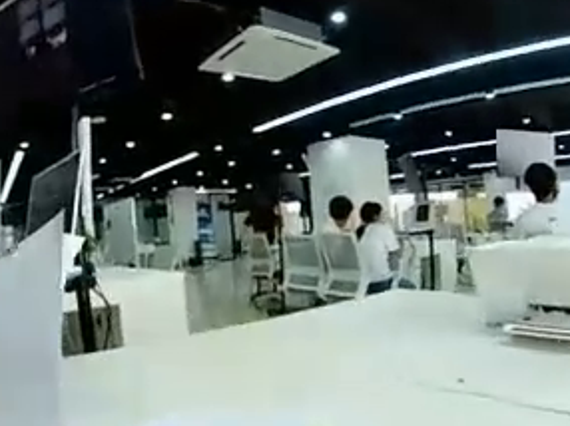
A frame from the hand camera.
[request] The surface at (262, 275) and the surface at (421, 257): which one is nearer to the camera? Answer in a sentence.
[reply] The surface at (262, 275) and the surface at (421, 257) differ in depth, and the closer of them is the surface at (421, 257).
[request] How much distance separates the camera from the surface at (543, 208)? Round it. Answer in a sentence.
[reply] The distance from the camera to the surface at (543, 208) comes out to 2.2 m.
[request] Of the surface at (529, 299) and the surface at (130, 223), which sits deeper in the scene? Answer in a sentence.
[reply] Out of the surface at (529, 299) and the surface at (130, 223), the one further from the camera is the surface at (130, 223).
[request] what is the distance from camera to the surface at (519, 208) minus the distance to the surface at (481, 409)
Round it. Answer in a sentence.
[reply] The surface at (519, 208) is more remote from the camera than the surface at (481, 409) by 2.6 m.
